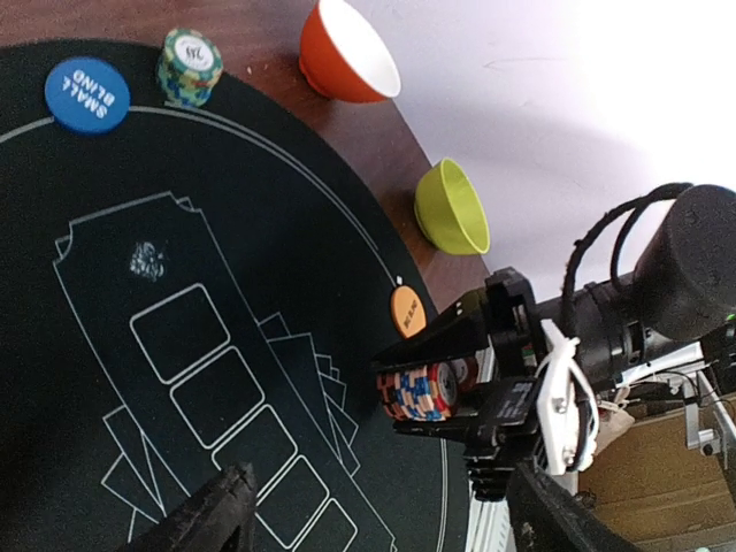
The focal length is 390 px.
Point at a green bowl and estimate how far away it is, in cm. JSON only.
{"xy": [449, 207], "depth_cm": 36.6}
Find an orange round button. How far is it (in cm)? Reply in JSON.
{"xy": [407, 309], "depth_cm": 33.1}
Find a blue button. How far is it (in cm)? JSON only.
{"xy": [87, 94], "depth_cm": 13.8}
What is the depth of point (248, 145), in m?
0.232
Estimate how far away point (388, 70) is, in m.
0.353
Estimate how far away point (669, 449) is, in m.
1.837
